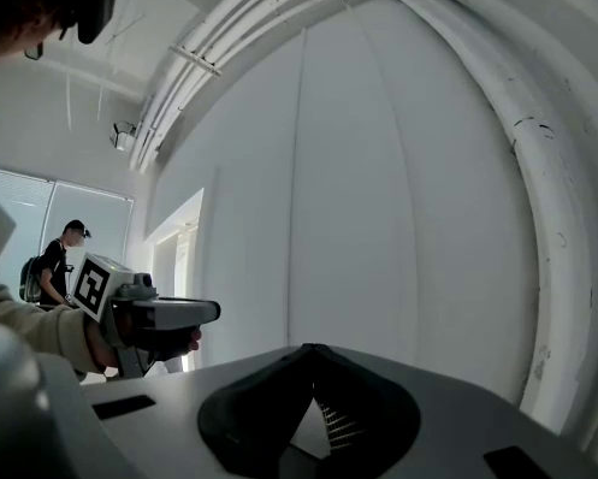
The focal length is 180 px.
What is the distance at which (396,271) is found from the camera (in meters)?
0.311

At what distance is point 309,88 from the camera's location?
0.574 m

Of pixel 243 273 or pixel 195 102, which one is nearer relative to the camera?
pixel 243 273

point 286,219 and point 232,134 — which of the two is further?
point 232,134

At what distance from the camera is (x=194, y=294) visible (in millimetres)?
743

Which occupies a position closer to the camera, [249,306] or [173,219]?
[249,306]

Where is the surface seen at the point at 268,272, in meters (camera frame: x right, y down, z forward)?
(-0.087, 0.094, 0.511)

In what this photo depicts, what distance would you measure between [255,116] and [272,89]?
15.7 centimetres

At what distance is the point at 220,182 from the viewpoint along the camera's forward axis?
80.9cm

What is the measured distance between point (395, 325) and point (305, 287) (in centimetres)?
22.1

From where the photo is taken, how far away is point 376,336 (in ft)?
1.009

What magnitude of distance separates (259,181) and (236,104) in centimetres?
75.5

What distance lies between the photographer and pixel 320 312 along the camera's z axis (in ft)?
1.285

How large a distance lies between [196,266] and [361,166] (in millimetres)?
765

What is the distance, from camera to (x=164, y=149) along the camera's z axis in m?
2.433

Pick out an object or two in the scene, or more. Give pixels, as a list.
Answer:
- bright window [15, 207]

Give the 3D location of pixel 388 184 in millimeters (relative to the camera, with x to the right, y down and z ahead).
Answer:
(185, -118, 351)

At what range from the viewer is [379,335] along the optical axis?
0.996ft
